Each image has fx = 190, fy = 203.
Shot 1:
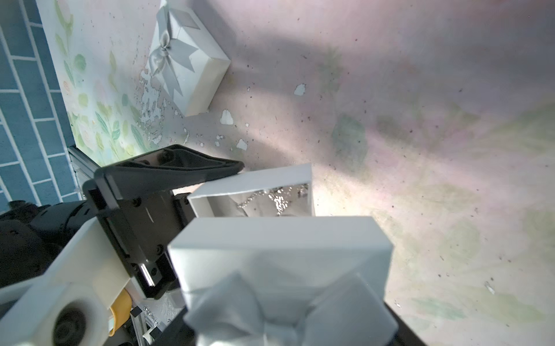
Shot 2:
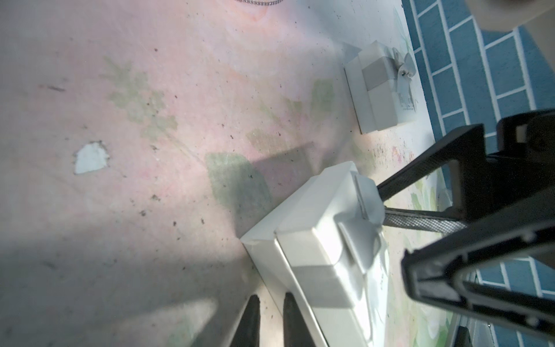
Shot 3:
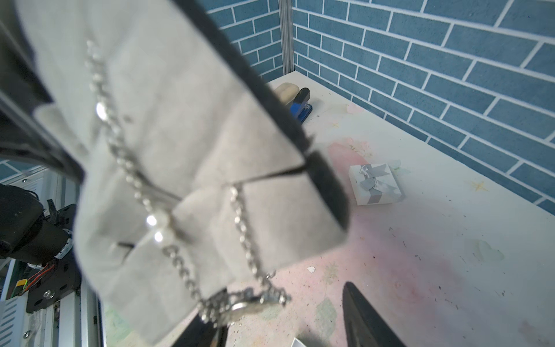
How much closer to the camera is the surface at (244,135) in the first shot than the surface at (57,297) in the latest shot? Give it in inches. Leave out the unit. 3.4
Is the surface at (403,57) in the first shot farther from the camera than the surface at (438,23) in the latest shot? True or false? false
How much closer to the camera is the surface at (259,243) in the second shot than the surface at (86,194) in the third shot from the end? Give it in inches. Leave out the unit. 1.7
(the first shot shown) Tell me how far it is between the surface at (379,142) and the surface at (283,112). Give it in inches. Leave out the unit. 3.8
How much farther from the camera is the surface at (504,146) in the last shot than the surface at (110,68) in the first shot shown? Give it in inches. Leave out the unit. 2.3
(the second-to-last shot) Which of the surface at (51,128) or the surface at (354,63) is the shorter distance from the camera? surface at (51,128)
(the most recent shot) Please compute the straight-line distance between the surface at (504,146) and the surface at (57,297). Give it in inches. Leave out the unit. 33.0
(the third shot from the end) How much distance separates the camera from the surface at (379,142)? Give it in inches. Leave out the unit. 6.6
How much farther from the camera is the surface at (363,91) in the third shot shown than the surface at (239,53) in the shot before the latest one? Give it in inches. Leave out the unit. 17.8
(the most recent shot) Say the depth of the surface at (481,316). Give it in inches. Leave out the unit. 10.7
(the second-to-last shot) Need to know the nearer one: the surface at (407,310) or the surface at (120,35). surface at (120,35)
